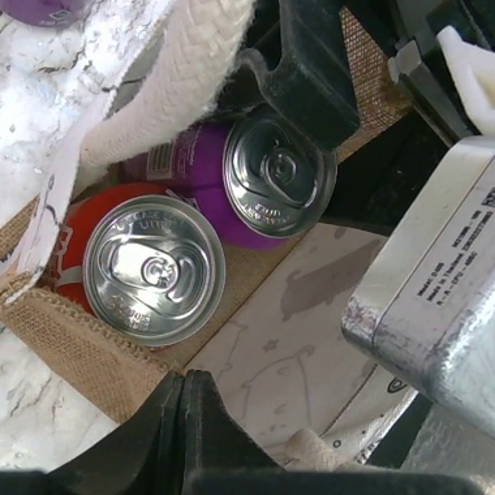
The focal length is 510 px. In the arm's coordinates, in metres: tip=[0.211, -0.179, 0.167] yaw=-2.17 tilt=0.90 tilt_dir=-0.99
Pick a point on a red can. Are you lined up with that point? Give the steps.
Red can: pixel (85, 214)
Going straight down, the gripper lands at: (78, 336)
Offset right in the picture: about -0.020 m
Offset up in the picture: about 0.052 m
Picture right, in the arm's axes = (cos(yaw), sin(yaw)) = (cos(-2.17), sin(-2.17)) = (-0.564, -0.826)
Picture up, in the arm's axes = (-sin(yaw), cos(yaw)) = (0.826, -0.564)
Move = offset right * picture right + offset up * picture up = -0.020 * (-0.564, -0.826) + 0.052 * (0.826, -0.564) = (0.054, -0.013) m
Goal = tip + move = (0.211, -0.179) + (0.054, -0.013) = (0.265, -0.192) m
Distance to move = sqrt(0.054^2 + (-0.013)^2) = 0.056 m
Lined up (within 0.02 m)? 0.056 >= 0.02, so no
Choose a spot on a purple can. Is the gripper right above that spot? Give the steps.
Purple can: pixel (255, 179)
Going straight down, the gripper lands at: (78, 336)
Offset right in the picture: about 0.044 m
Offset up in the picture: about 0.068 m
Picture right, in the arm's axes = (cos(yaw), sin(yaw)) = (cos(-2.17), sin(-2.17)) = (-0.564, -0.826)
Picture up, in the arm's axes = (-sin(yaw), cos(yaw)) = (0.826, -0.564)
Move = offset right * picture right + offset up * picture up = 0.044 * (-0.564, -0.826) + 0.068 * (0.826, -0.564) = (0.031, -0.075) m
Goal = tip + move = (0.211, -0.179) + (0.031, -0.075) = (0.242, -0.254) m
Distance to move = sqrt(0.031^2 + (-0.075)^2) = 0.081 m
Lined up (within 0.02 m)? 0.081 >= 0.02, so no
